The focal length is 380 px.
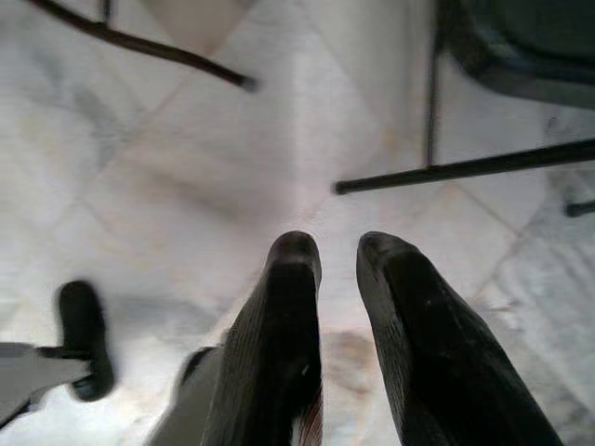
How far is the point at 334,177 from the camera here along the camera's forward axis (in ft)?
2.152

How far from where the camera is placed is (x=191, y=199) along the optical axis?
2.104 ft

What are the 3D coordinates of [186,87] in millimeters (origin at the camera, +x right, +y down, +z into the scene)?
(-194, -235, 650)

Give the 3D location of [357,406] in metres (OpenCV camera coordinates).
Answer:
(0.102, 0.316, 0.643)

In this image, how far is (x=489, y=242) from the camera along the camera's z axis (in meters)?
0.669

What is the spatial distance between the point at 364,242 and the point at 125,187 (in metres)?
0.609

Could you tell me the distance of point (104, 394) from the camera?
0.611 meters

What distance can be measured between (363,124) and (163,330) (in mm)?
495

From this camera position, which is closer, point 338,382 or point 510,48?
point 510,48

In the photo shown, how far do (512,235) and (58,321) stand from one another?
787mm

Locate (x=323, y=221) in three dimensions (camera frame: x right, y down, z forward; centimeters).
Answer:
(4.3, -0.1, 65.1)

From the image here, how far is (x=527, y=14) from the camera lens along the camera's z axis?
22.8 centimetres

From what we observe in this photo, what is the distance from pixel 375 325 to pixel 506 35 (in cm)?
22.7

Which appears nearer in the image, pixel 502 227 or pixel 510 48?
pixel 510 48

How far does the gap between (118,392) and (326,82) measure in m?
0.640

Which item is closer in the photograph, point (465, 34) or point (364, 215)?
point (465, 34)

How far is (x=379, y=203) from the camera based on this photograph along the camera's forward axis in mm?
658

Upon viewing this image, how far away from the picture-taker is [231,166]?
2.124ft

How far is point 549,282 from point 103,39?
32.31 inches

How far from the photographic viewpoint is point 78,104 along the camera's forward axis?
2.112 feet

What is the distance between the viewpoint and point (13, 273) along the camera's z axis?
0.623m
